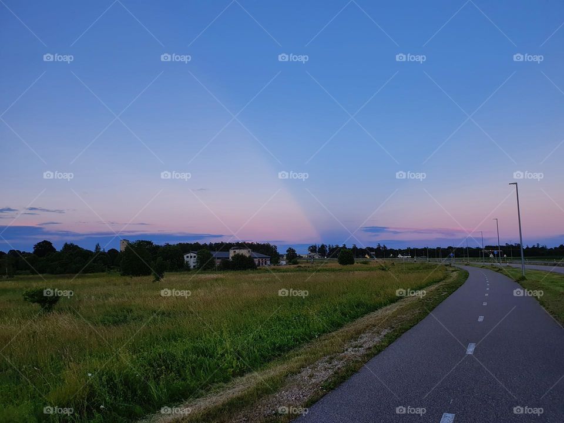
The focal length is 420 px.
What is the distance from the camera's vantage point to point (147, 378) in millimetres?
7379

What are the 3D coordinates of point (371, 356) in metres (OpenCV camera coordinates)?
(1.78, 2.90, 8.40)

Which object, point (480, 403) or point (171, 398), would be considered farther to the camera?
point (171, 398)

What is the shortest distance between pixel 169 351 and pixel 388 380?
4669mm

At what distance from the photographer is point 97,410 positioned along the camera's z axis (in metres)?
6.26

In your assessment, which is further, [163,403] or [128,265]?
[128,265]

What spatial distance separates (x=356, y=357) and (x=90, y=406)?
4789 mm

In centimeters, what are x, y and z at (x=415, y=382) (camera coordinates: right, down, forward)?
(207, 265, 651)

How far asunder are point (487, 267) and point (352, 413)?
229 feet

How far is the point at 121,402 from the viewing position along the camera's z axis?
6488 mm

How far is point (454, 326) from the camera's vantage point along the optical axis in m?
12.0

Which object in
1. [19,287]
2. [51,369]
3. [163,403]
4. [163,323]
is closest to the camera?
[163,403]

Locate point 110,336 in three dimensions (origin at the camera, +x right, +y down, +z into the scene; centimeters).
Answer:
(-443, 322, 1083)

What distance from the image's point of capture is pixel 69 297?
75.2 feet

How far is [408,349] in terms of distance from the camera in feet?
29.4

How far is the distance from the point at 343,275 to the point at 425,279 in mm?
7779

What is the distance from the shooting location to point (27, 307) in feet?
63.0

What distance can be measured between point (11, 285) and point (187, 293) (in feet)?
80.5

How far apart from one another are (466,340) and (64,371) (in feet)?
28.3

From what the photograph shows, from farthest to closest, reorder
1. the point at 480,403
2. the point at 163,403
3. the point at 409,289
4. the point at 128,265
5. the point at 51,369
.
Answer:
the point at 128,265
the point at 409,289
the point at 51,369
the point at 163,403
the point at 480,403

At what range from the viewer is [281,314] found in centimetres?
1383

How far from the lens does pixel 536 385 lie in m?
6.27
